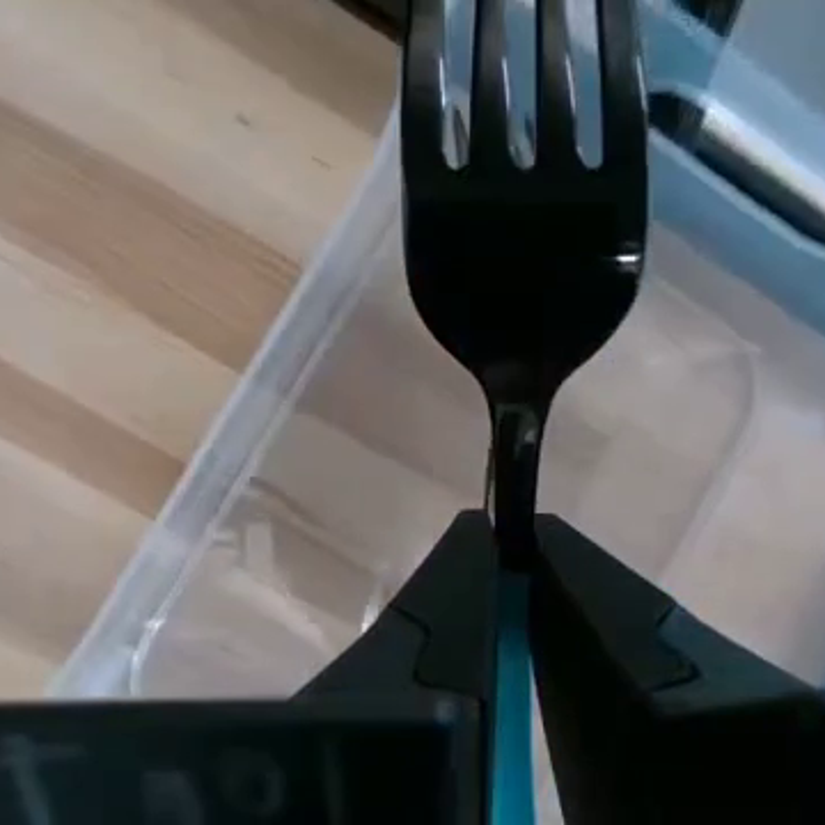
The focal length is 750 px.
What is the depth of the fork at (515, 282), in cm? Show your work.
Physical size ~ 2.9 cm
Opposite edges: (408, 285), (637, 279)
Size in pixels = sqrt((637 - 408)**2 + (285 - 279)**2) = 229 px
Distance = focal length * physical size / size in pixels = 750 * 2.9 / 229 = 9.5 cm
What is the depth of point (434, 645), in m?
0.066
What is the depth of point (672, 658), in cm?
6.4
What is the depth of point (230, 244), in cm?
19.3
